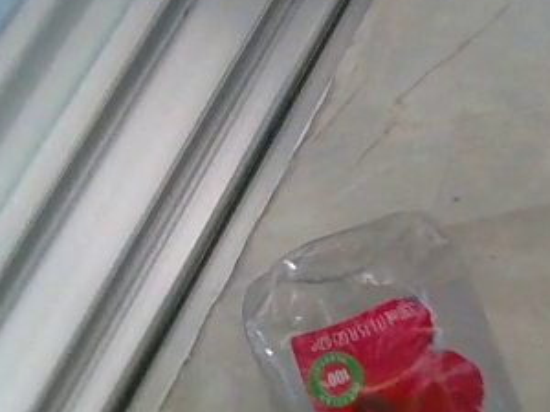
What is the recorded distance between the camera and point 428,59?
0.778ft

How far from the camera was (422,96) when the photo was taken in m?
0.234

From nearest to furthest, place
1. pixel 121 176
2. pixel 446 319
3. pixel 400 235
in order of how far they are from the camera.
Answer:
pixel 446 319
pixel 400 235
pixel 121 176

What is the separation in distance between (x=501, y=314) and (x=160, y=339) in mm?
104

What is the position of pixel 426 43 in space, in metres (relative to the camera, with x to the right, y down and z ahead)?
(0.051, -0.055, 0.238)

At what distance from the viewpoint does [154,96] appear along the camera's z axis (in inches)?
8.97

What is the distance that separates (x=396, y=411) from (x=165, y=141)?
4.28 inches

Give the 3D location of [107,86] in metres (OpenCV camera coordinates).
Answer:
(-0.052, -0.037, 0.230)

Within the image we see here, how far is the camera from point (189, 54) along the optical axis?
0.231m

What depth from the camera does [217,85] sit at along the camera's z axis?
229 mm

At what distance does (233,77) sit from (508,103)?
0.298 ft

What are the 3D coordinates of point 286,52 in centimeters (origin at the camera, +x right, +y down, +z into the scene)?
(0.4, -5.0, 23.3)

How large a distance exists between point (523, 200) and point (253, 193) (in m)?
0.087

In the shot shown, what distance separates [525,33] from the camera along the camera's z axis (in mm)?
240

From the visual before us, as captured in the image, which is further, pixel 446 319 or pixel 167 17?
pixel 167 17

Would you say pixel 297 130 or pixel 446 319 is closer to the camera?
pixel 446 319

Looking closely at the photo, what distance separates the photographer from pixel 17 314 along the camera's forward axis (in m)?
0.212

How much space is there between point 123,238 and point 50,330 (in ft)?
0.108

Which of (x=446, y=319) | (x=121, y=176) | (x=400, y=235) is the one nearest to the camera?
(x=446, y=319)

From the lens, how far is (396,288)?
0.178 meters

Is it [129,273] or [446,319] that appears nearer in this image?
[446,319]

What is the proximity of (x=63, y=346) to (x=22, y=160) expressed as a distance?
59mm

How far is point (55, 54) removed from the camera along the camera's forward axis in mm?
231
